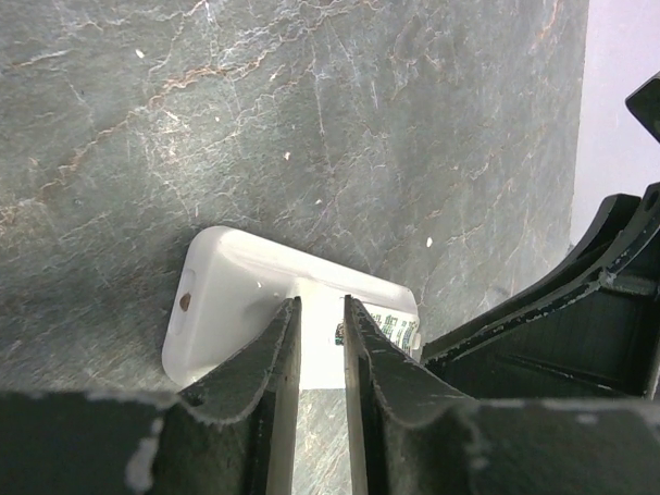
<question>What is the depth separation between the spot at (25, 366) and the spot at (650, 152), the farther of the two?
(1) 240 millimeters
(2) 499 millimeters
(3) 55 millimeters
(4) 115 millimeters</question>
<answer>2</answer>
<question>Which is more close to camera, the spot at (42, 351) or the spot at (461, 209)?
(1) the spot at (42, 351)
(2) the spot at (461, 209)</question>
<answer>1</answer>
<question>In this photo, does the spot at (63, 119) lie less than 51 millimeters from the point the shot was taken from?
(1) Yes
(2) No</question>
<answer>2</answer>
